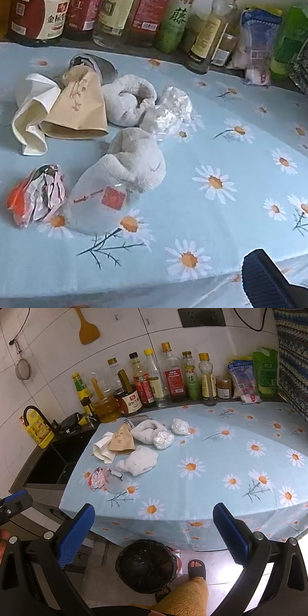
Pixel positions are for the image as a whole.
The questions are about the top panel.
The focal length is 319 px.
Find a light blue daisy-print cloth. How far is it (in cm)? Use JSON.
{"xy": [218, 212], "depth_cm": 38.2}
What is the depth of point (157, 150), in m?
0.350
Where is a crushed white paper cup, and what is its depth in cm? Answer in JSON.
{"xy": [30, 114], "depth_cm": 31.8}
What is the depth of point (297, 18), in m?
0.634
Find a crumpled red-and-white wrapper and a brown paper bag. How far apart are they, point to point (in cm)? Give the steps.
Crumpled red-and-white wrapper: at (39, 199), depth ~ 28.7 cm
Brown paper bag: at (76, 109), depth ~ 36.5 cm
Gap in the image plane ~ 10.0 cm
Depth gap = 36.5 - 28.7 = 7.8 cm
Total distance = sqrt(gap in the image plane**2 + depth gap**2) = sqrt(10.0**2 + 7.8**2) = 12.7 cm
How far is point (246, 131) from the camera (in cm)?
53.0
